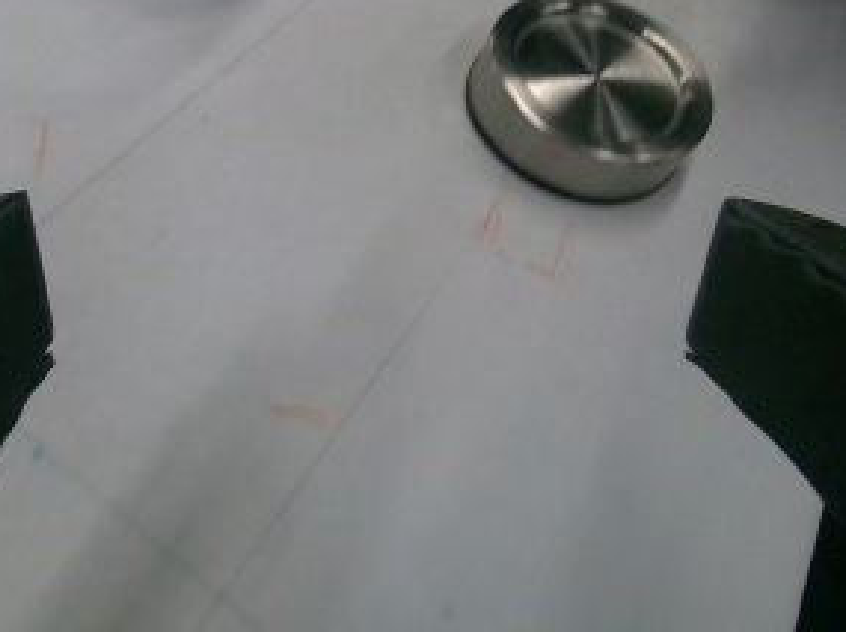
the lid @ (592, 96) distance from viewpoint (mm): 192
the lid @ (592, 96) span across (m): 0.068
